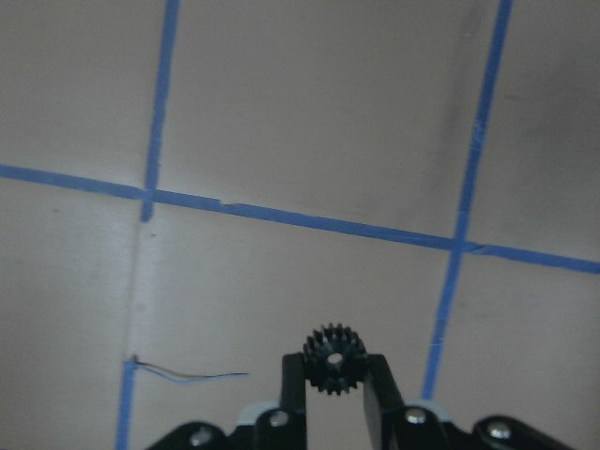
Measured point to point, the surface at (66, 173) and the surface at (157, 106) are 8.9 cm apart.
From the viewpoint of this photo, the surface at (44, 239) is 34.2 cm away.
The camera is separated from the surface at (226, 352) by 35.8 cm.
Looking through the camera, the surface at (157, 106) is about 32.8 cm away.
The surface at (91, 27) and the surface at (226, 352) sit about 26.9 cm from each other.
